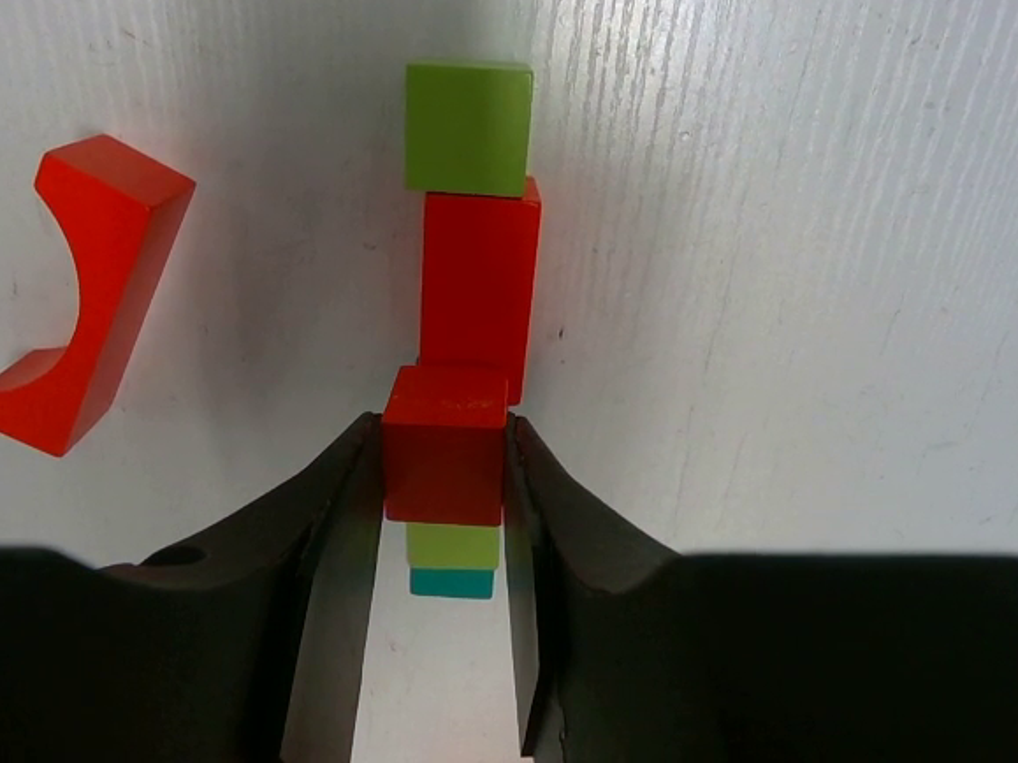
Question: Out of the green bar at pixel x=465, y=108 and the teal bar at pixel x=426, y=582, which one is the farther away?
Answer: the teal bar

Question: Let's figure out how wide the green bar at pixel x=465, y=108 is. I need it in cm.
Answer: ~2.4 centimeters

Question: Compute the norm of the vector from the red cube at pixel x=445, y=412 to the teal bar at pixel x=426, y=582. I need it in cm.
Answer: ~8.8 centimeters

